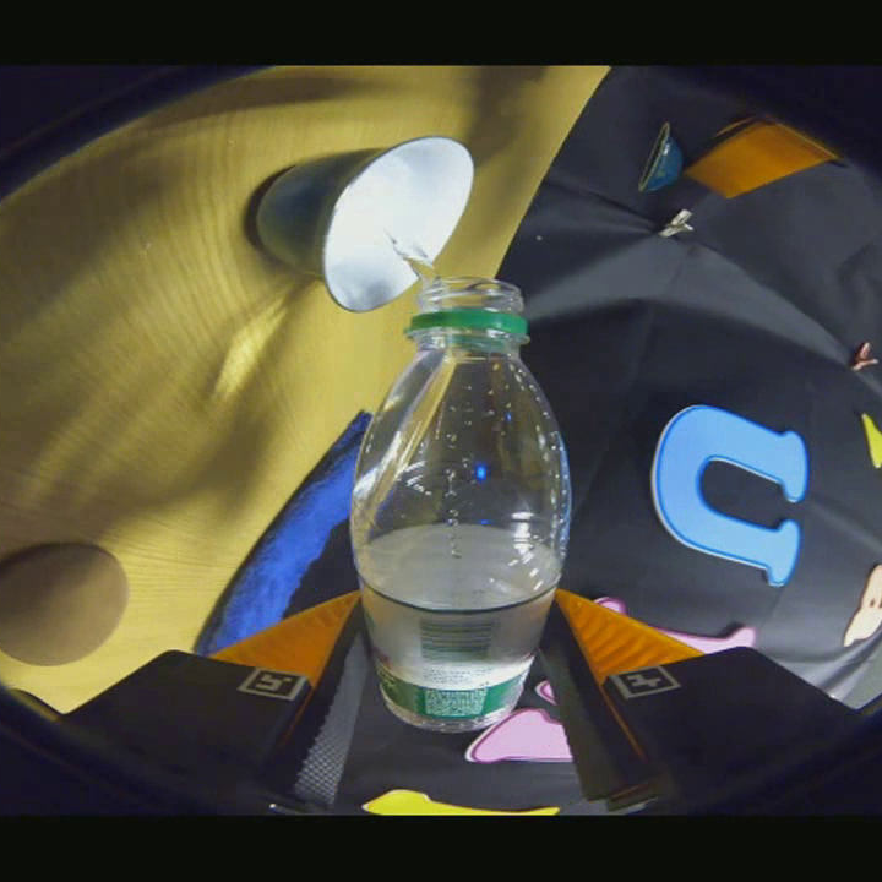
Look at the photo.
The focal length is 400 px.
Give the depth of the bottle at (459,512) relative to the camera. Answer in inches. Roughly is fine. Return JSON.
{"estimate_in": 4}
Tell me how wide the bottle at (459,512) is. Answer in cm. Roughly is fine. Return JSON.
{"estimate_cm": 6}
